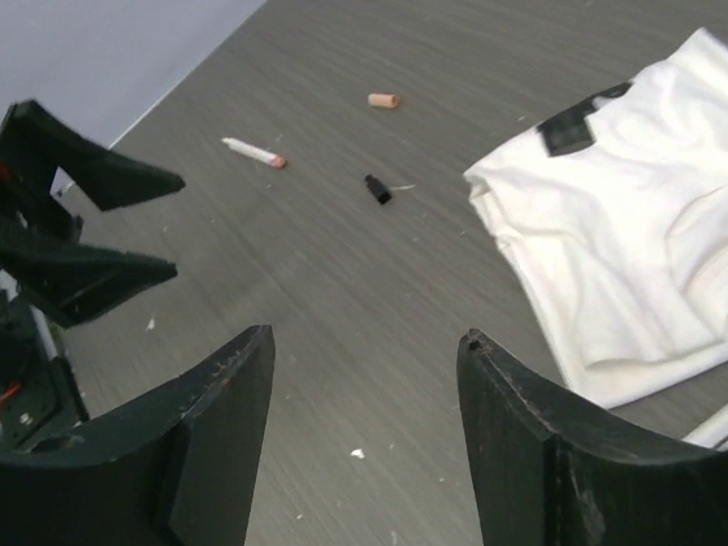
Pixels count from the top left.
- How far off is the spot at (434, 94) from whoever took this picture?
- The spot at (434, 94) has a depth from the camera of 56.1 cm.
- Tell me: the spot at (85, 173) or the spot at (237, 356), which is nearer the camera?
- Of the two, the spot at (85, 173) and the spot at (237, 356), the one nearest the camera is the spot at (237, 356).
- Which has the larger distance to the camera, the spot at (371, 18) or the spot at (629, 454)?
- Checking the spot at (371, 18) against the spot at (629, 454), the farther from the camera turns out to be the spot at (371, 18).
